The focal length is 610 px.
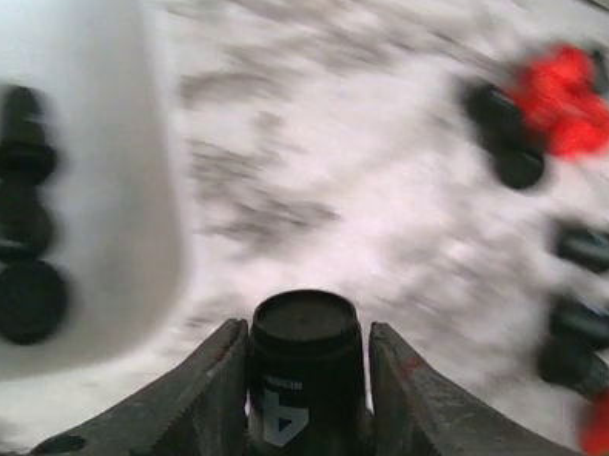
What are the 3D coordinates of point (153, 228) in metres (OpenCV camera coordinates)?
(-0.074, 0.001, 0.298)

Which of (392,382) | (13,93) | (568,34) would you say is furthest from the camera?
(568,34)

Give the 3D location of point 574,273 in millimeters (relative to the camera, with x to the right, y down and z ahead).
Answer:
(189, 32, 416)

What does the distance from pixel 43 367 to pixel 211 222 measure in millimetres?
111

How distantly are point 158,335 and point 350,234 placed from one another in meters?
0.156

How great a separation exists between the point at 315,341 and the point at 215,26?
297 mm

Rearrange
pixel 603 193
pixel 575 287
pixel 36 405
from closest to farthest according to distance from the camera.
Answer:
pixel 36 405
pixel 575 287
pixel 603 193

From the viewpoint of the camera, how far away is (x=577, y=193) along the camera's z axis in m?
0.445

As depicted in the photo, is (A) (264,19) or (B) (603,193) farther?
(B) (603,193)

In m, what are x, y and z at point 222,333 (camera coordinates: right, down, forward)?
(-0.018, 0.023, 0.131)

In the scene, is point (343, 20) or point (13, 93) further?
point (343, 20)

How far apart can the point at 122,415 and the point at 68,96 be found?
0.884 feet

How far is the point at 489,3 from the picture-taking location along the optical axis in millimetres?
481

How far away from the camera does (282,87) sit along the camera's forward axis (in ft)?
1.243

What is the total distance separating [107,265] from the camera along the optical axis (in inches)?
11.71

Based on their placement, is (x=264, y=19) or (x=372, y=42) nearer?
(x=264, y=19)

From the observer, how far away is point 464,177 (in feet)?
1.340

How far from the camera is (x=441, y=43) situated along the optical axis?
44.5cm

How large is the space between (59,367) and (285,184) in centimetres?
15.8

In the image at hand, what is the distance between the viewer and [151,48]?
283mm

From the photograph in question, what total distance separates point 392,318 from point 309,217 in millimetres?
76

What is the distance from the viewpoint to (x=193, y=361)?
0.112 metres

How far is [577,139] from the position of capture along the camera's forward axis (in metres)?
0.425
